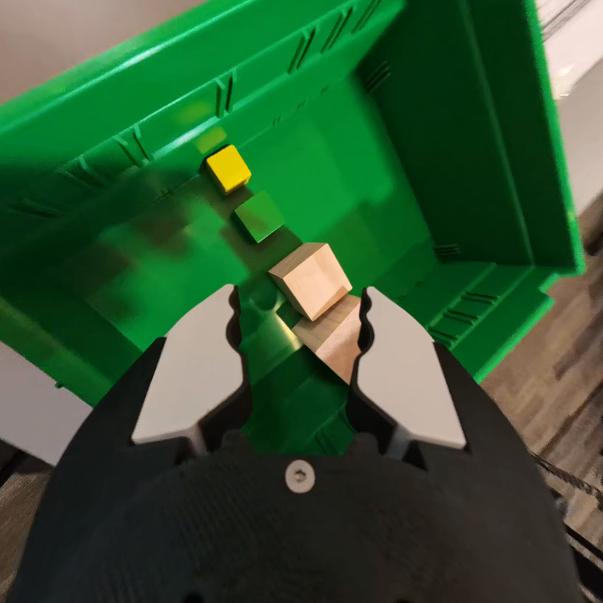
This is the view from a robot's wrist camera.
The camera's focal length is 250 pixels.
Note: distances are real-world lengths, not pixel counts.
The segment joining the spot at [271, 110] and the spot at [480, 323] has a length of 204 millimetres.
The depth of the spot at [417, 218] is 243 millimetres.
Of the spot at [480, 323] and the spot at [271, 110], the one nearer the lens is the spot at [271, 110].
In camera coordinates, the spot at [573, 29] has a depth of 272 millimetres.
Between the spot at [484, 273] and the spot at [141, 19], the one lying at greater depth is the spot at [484, 273].
The z-distance from the camera to the spot at [59, 573] is 41 millimetres.
